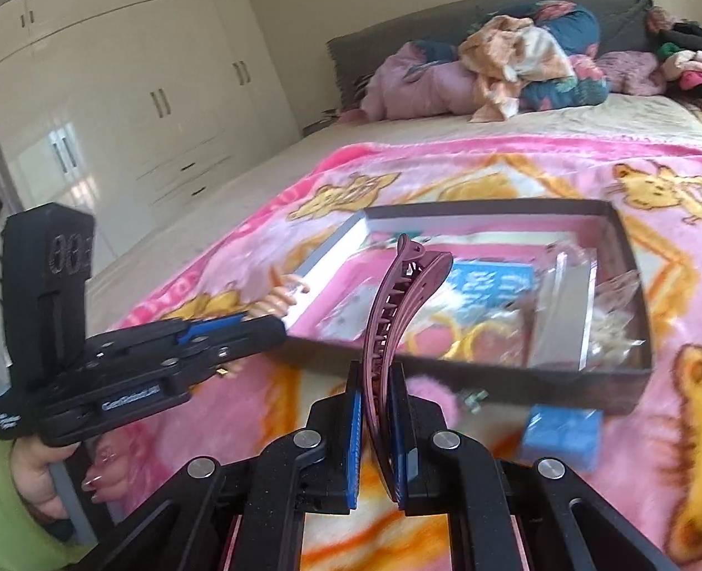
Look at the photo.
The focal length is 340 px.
The spot at pixel (418, 336) — depth?
Close to 231 mm.

The spot at pixel (538, 126) — depth?
Close to 738 mm.

The spot at pixel (312, 243) — depth?
Close to 481 mm.

The spot at pixel (396, 406) — depth?
Close to 95 mm.

